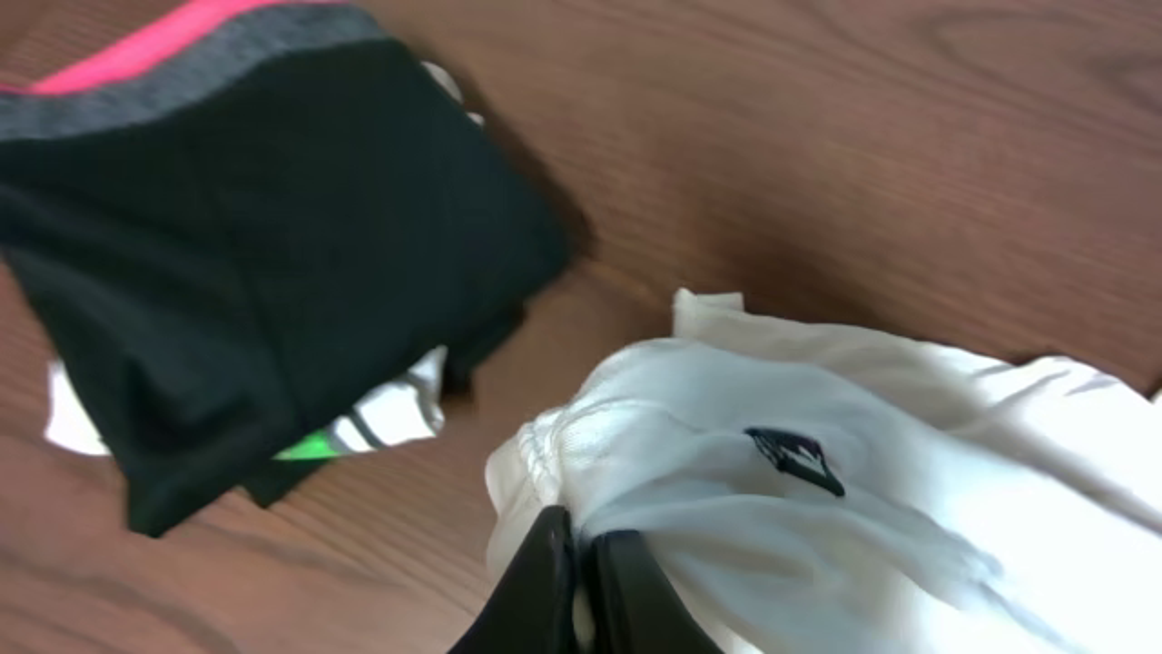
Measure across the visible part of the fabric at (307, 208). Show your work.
Real span ≈ 19.7 cm
Opposite edges: (45, 330), (478, 129)
Span in the image = √((478 − 45)² + (330 − 129)²) = 477 px
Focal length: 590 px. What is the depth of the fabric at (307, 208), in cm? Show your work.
Depth = focal length × real span / span in the image = 590 × 19.7 / 477 = 24.4 cm
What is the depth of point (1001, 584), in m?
0.254
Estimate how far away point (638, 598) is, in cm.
6.4
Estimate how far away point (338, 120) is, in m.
0.266
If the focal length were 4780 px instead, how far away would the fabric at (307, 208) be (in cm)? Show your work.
Depth = focal length × real span / span in the image = 4780 × 19.7 / 477 = 197.4 cm
